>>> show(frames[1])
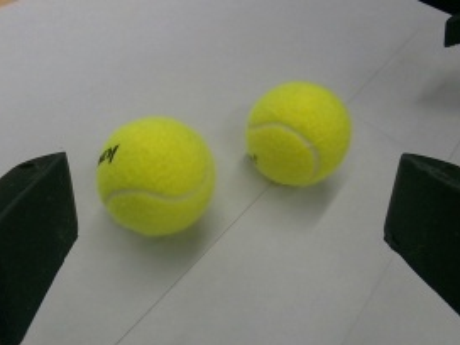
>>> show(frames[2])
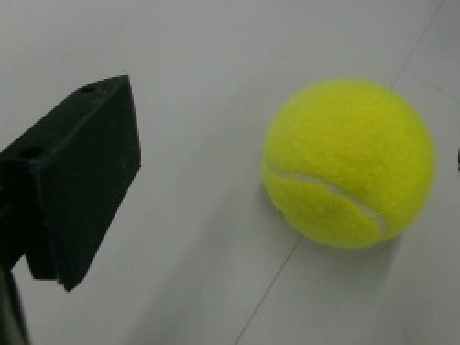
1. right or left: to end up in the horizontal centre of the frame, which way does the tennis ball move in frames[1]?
right
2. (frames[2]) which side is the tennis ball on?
right
